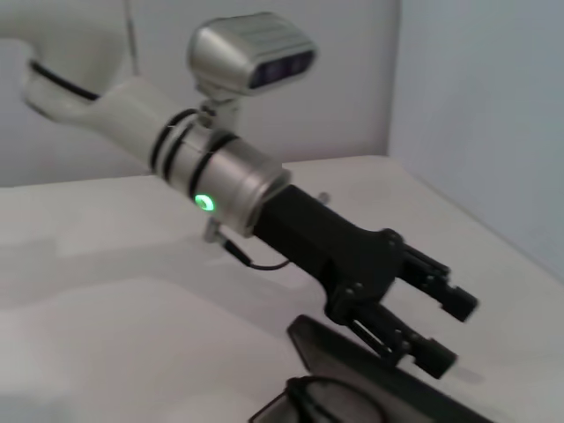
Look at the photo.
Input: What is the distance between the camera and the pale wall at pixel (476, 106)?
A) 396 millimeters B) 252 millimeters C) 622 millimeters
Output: C
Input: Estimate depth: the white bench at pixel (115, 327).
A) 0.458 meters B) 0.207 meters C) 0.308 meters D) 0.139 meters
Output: A
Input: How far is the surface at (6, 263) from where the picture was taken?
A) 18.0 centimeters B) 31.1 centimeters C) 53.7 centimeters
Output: C
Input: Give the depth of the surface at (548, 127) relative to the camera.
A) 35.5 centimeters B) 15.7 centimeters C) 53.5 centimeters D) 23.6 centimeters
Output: C
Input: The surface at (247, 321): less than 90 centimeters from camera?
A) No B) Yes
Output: B
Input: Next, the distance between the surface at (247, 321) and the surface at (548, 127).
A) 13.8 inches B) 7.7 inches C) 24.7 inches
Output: A
